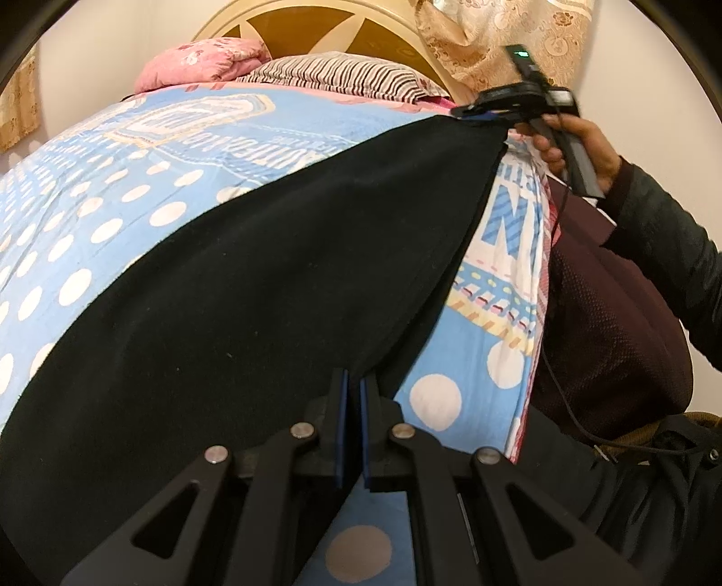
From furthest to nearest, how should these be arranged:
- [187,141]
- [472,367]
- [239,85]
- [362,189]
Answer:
[239,85] > [187,141] > [362,189] > [472,367]

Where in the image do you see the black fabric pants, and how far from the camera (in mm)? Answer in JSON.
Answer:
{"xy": [253, 270], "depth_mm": 133}

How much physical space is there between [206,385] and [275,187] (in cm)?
14.1

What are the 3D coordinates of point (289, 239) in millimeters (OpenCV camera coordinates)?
(-35, -38, 148)

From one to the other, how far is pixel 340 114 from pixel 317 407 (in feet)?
1.399

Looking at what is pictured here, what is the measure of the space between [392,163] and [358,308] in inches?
5.98

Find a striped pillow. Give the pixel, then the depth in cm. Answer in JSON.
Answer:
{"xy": [334, 72], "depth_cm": 55.1}

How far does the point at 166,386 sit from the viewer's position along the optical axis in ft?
0.314

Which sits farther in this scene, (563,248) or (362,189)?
(563,248)

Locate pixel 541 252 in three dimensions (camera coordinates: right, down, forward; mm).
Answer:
(160, -47, 190)

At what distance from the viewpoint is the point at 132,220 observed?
6.17 inches

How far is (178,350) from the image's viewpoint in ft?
0.344

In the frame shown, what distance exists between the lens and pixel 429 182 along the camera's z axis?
0.665 ft

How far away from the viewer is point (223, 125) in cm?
30.4

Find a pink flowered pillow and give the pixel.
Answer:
(198, 59)

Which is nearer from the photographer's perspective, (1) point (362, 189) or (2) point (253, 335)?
(2) point (253, 335)

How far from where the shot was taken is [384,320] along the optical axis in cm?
13.5

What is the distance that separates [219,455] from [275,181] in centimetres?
17.9

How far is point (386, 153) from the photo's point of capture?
8.76 inches

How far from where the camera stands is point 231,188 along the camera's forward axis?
19.1 cm
